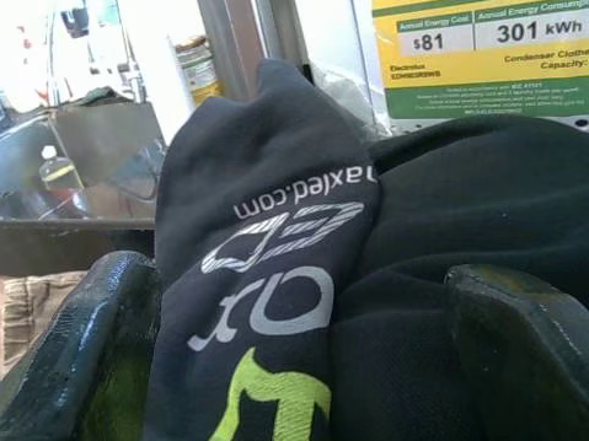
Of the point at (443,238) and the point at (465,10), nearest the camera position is the point at (443,238).
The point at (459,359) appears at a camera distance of 99 mm.
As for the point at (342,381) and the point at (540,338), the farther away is the point at (342,381).
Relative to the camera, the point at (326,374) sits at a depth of 106 mm.
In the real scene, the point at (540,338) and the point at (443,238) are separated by 69 mm, point to point.
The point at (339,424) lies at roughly 100 mm from the camera.
